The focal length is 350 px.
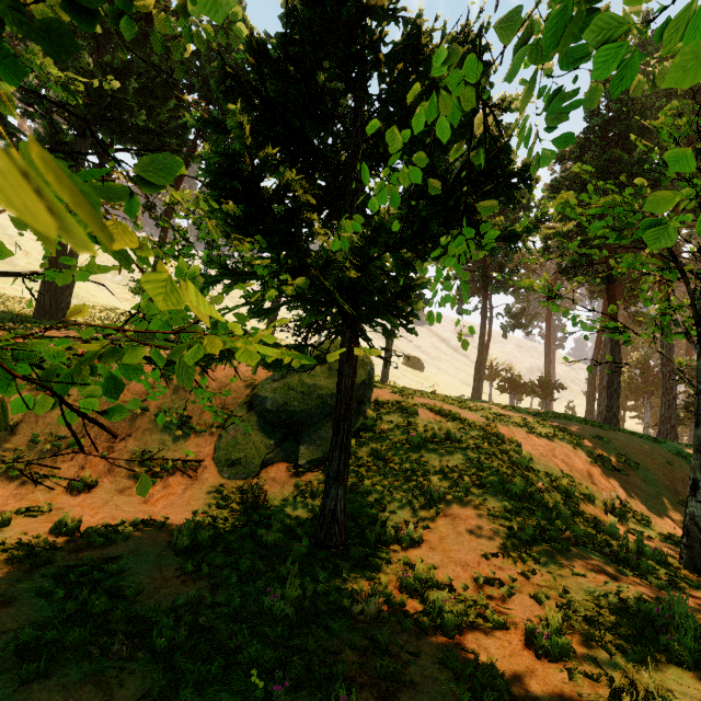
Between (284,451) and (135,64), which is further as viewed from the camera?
(135,64)

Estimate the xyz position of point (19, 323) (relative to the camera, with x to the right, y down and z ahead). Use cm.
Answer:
(-1348, -109, 1426)

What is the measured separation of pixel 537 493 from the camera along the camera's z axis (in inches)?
374

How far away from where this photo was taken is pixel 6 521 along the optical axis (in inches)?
251

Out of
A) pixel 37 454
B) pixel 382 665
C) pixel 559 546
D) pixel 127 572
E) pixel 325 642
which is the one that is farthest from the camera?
pixel 37 454

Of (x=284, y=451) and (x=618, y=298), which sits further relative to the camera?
(x=618, y=298)

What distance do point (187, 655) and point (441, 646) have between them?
2994 millimetres

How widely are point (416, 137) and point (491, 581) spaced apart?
841 cm

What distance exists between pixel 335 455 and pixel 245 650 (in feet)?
11.8

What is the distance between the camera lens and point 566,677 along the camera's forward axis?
405 cm

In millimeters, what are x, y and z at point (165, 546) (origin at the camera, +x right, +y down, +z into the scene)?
(-3361, 3560, 6383)

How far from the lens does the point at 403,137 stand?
1.68 m

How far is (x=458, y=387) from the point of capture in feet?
207

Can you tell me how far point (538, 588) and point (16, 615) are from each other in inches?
282

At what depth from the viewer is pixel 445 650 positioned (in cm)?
434

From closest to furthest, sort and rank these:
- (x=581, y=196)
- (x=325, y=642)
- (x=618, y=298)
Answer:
(x=325, y=642) → (x=581, y=196) → (x=618, y=298)

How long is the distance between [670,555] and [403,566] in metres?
7.98

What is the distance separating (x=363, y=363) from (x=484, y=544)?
7049mm

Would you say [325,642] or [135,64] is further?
[135,64]

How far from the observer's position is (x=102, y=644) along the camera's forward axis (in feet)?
12.0

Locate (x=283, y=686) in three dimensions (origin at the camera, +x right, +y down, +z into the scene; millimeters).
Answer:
(-674, 3360, 3508)

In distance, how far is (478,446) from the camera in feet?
36.9

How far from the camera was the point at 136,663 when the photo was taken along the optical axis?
3.54m
